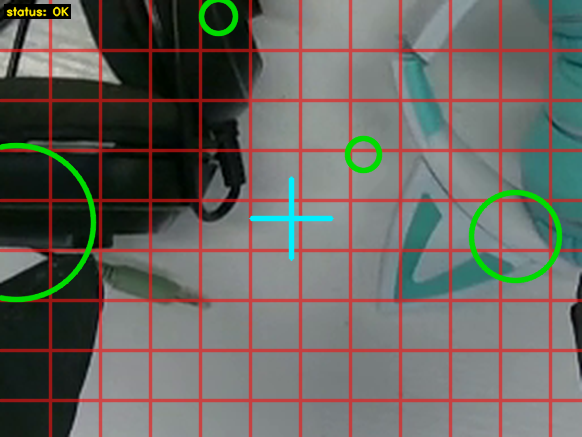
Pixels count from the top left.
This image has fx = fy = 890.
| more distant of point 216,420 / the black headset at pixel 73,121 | point 216,420 |
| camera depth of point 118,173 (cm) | 24 |
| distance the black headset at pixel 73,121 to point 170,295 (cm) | 10 |
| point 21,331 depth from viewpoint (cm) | 12 |
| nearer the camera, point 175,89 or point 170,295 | point 175,89 |
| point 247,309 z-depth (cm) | 32 |
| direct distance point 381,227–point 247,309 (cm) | 6 |
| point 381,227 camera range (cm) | 32 |
